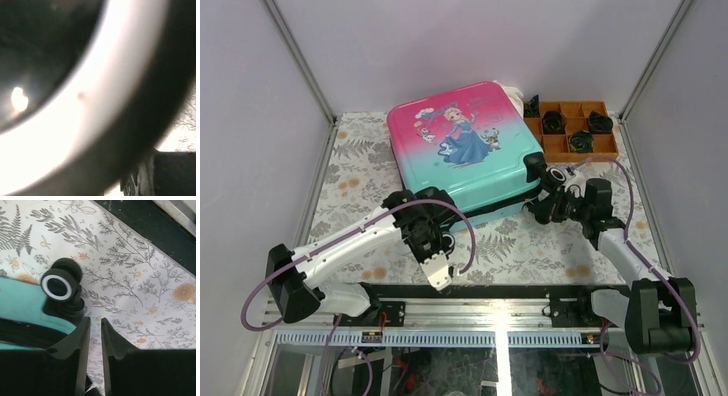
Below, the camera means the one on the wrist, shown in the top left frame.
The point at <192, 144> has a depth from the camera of 20 cm.
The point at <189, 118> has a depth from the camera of 21 cm.
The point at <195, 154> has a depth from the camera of 3 cm.
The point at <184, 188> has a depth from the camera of 3 cm.
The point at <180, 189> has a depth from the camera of 3 cm.
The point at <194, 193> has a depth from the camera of 3 cm.
